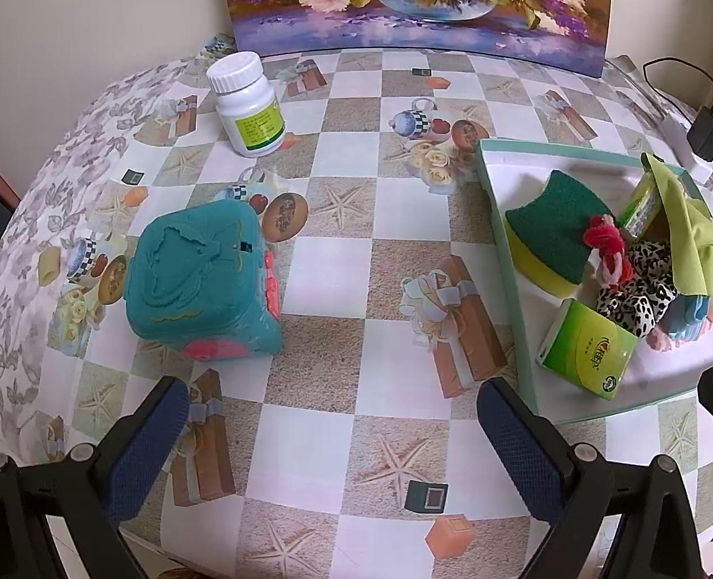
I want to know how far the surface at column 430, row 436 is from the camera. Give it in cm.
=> 20.0 centimetres
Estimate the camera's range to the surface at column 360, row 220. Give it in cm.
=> 27.7 centimetres
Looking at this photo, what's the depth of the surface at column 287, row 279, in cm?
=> 25.9 centimetres
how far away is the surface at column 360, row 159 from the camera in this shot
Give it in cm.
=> 30.9 centimetres
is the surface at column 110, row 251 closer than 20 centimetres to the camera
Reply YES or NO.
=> NO
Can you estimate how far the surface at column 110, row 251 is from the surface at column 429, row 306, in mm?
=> 308 millimetres
